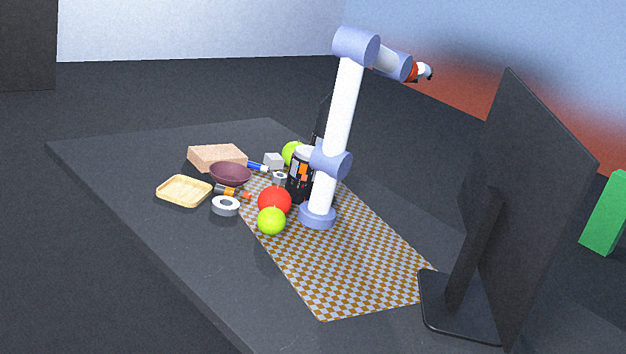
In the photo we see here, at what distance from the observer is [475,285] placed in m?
1.318

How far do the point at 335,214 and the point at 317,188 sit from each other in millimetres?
91

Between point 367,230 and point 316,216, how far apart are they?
5.96 inches

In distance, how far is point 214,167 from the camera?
153.0cm

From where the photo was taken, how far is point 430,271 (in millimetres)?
1327

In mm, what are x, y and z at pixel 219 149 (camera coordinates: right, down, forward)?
(-261, -78, 1608)

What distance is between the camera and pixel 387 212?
5.173 feet

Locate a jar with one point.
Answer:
(300, 175)

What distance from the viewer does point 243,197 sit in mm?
1467

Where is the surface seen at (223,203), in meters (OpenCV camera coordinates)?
(-0.219, 0.064, 1.401)

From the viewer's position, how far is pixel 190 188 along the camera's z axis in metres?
1.441

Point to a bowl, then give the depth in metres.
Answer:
(229, 173), 1.553 metres

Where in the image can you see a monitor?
[508,219]

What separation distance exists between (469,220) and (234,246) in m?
0.529

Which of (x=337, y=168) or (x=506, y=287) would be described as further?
(x=337, y=168)

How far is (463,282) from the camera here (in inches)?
46.58

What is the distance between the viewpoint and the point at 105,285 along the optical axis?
238.1 cm

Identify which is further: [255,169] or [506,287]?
[255,169]

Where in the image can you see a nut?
[279, 178]

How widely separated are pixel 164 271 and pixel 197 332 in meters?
1.182
